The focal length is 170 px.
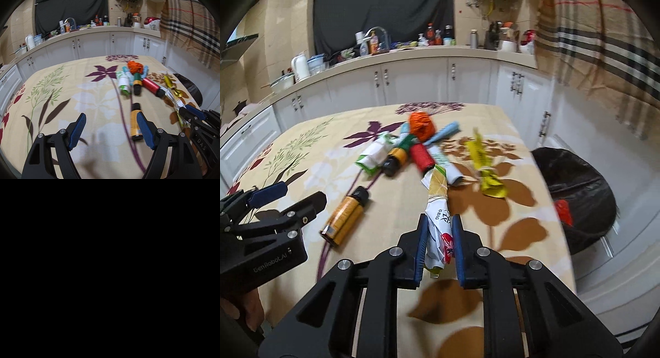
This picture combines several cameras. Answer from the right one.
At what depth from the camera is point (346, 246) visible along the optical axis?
13.7 centimetres

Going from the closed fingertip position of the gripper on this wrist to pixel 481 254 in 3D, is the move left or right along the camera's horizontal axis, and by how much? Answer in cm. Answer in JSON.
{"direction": "right", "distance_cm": 1.8}

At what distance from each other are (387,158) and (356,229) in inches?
3.87

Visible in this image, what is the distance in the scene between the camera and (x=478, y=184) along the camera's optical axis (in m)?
0.19

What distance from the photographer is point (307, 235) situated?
0.14 metres

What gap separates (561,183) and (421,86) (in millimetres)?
999

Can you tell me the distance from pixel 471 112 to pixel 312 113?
132.8 cm

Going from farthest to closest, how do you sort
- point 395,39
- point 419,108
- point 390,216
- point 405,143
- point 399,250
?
point 395,39, point 419,108, point 405,143, point 390,216, point 399,250

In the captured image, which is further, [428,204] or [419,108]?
[419,108]

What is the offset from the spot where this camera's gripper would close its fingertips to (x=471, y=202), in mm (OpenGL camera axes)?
(31, 11, -46)

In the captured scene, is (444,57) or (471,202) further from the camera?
(444,57)

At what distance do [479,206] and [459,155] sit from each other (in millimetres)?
92

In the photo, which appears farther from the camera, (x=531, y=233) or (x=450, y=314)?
(x=531, y=233)

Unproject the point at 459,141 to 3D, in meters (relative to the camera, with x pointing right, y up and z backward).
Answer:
(0.030, 0.059, -0.267)

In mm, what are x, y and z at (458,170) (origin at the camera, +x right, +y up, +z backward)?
(23, 8, -213)

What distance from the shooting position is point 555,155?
38.4 cm

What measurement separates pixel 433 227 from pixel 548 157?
16.32 inches

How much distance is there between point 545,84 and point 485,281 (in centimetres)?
76.2

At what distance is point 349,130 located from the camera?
33.2 centimetres

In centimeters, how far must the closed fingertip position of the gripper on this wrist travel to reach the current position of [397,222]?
5.4

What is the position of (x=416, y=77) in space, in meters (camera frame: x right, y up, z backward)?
(-0.162, 0.655, -0.970)

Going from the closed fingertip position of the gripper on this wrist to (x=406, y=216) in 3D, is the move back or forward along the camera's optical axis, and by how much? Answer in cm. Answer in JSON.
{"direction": "forward", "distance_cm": 3.6}

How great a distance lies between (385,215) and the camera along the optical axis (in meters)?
0.17

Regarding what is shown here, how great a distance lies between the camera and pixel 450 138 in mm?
275

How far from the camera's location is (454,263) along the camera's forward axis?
0.417ft

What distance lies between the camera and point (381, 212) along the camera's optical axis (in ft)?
0.55

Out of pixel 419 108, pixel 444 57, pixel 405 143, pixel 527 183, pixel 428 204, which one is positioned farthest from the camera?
pixel 444 57
